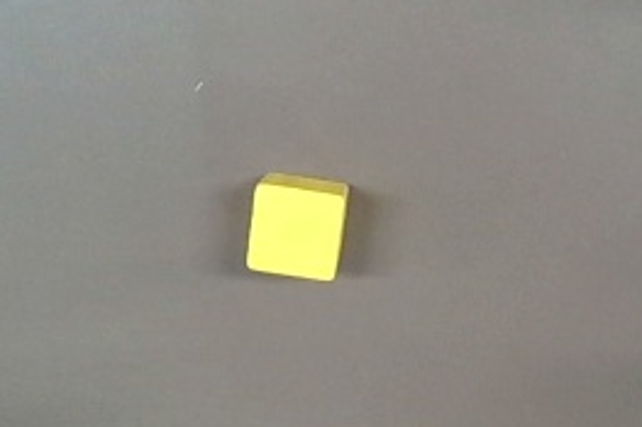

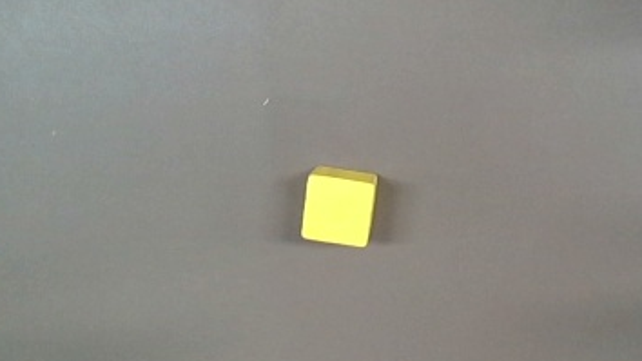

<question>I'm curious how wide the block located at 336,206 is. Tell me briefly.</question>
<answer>Looks like 53 millimetres.</answer>
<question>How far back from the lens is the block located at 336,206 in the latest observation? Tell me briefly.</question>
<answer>Somewhere near 524 millimetres.</answer>
